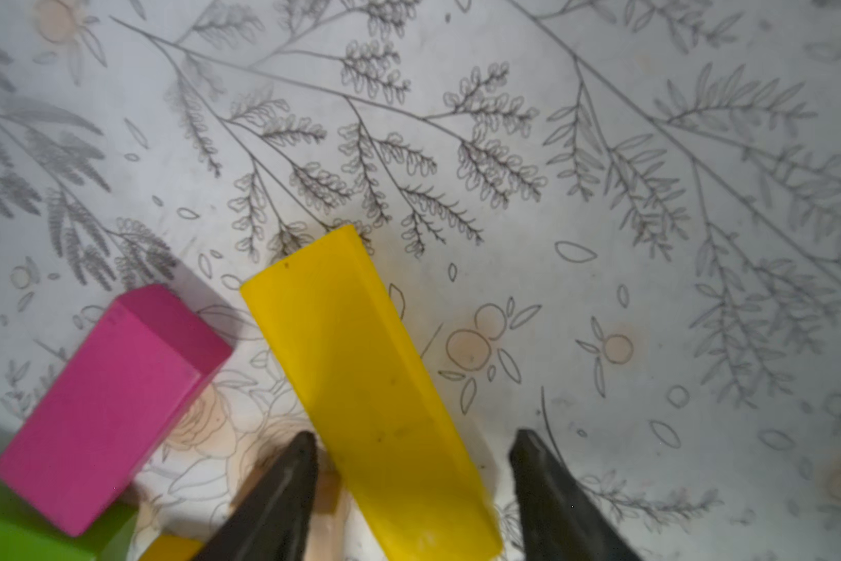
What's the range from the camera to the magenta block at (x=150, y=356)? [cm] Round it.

9 centimetres

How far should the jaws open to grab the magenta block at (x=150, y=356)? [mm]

30 millimetres

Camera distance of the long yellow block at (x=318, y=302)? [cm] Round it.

8 centimetres

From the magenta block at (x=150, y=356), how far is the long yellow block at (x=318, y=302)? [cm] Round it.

5 centimetres

